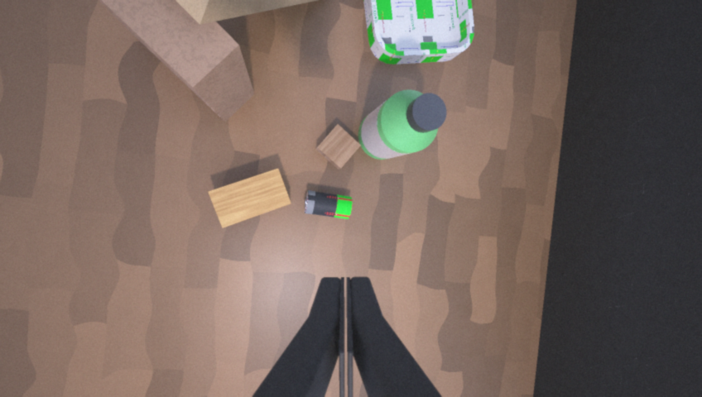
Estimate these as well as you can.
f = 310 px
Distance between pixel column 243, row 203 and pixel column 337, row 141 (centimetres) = 12
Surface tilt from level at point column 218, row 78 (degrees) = 90
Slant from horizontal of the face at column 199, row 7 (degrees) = 48
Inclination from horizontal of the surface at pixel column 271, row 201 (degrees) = 0
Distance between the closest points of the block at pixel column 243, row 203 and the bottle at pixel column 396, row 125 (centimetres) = 10
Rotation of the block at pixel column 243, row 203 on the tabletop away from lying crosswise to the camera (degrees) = 19
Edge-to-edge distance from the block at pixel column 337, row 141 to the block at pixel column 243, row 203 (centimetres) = 5
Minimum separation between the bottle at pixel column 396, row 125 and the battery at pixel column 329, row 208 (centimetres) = 5
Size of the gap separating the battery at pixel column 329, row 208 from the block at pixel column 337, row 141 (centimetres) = 3
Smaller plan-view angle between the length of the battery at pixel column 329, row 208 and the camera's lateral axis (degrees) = 9
